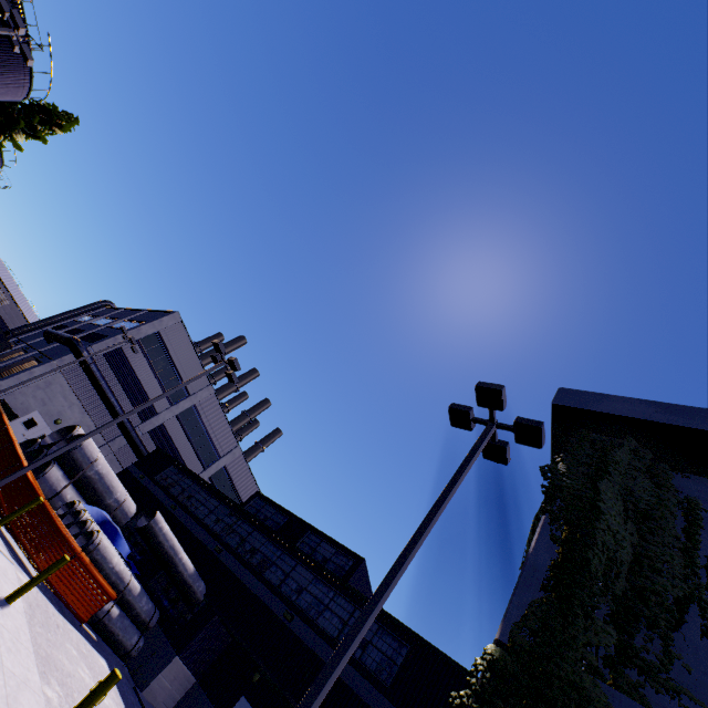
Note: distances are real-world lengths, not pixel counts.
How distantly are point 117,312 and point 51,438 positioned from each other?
88.6 ft

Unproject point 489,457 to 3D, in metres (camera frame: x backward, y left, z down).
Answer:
(-9.90, -3.79, 2.89)

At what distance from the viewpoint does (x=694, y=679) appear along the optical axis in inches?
178

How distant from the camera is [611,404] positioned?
25.4ft

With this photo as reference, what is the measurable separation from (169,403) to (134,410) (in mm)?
19914

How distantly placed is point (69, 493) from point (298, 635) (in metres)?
13.3

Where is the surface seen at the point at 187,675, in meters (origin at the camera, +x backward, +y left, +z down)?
(-15.41, 7.25, 13.99)

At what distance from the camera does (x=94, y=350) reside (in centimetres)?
2875

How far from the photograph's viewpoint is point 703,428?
6.59m

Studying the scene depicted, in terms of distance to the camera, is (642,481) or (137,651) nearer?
(642,481)

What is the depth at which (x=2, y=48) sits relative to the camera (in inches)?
823

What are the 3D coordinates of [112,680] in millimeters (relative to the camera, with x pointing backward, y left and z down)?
(-5879, 4014, 5429)

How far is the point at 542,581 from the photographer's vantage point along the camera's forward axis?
18.0 feet

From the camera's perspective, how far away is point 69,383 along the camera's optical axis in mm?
27703

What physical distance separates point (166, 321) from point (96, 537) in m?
22.1

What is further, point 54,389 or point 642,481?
point 54,389

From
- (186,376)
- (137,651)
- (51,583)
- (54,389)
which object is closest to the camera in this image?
(51,583)

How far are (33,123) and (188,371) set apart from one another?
2607 cm

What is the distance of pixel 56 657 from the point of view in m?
8.94

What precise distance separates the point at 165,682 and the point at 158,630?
2075 millimetres

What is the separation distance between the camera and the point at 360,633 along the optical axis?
5621 millimetres

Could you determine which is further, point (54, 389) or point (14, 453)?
point (54, 389)

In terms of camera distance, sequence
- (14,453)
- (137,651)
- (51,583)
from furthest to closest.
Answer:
(14,453) > (137,651) > (51,583)
